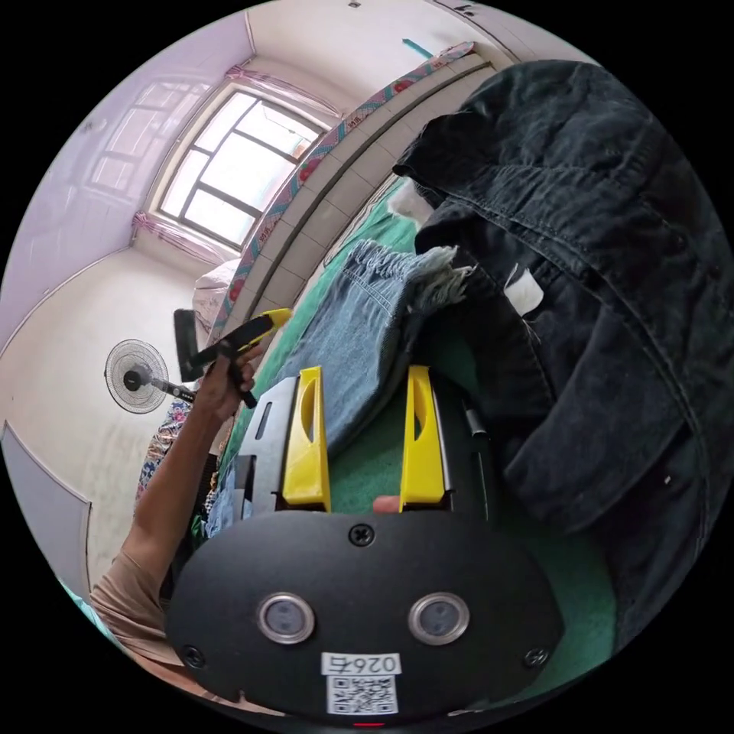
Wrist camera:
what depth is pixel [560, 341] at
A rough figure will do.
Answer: 0.1 m.
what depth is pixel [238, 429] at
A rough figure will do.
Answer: 1.1 m.
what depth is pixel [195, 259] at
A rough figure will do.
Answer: 3.2 m.
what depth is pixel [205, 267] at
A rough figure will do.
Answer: 3.4 m.
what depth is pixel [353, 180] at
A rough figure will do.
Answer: 1.3 m.
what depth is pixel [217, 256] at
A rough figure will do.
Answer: 3.3 m.
